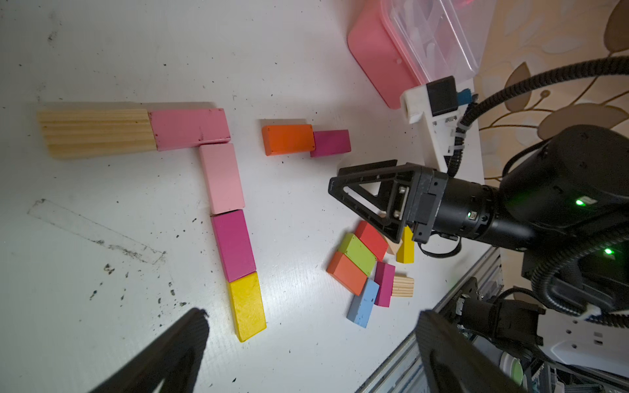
1. Check whether the yellow block at (x=245, y=298) measures more than 6.1 centimetres from side to side. Answer yes or no.
no
2. What's the biggest dimension of the yellow block at (x=245, y=298)? No need to be exact.
approx. 6 centimetres
3. How far does the pale pink block at (x=219, y=162) sit from the yellow block at (x=245, y=298)? No need to be exact.
approx. 13 centimetres
